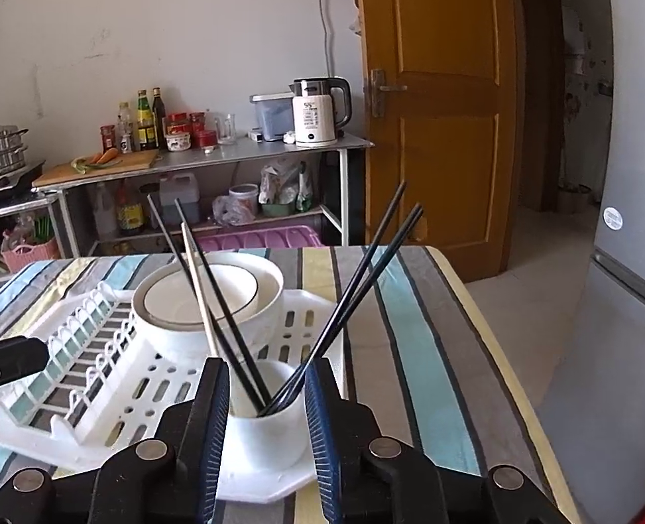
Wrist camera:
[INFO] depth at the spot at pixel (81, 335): 431 mm
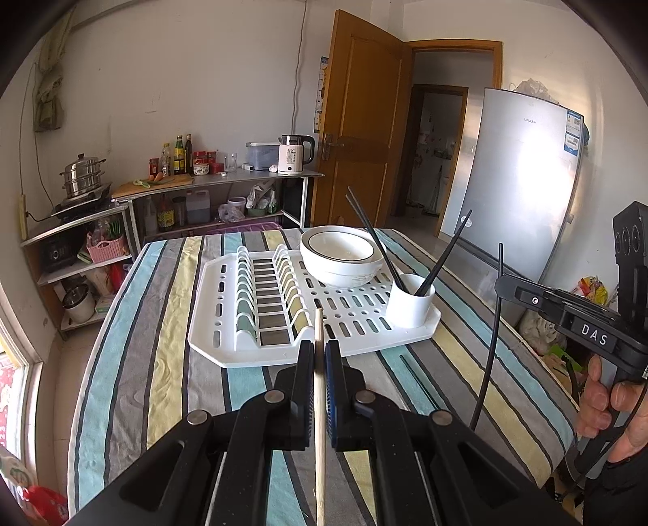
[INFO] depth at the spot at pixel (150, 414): 205 mm
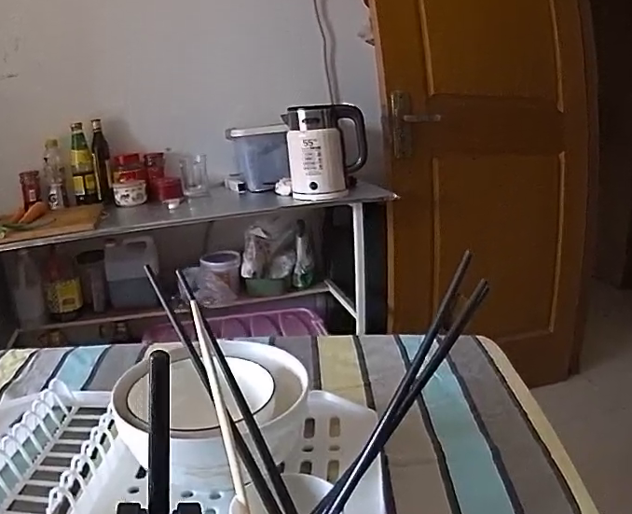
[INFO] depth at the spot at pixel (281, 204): 1455 mm
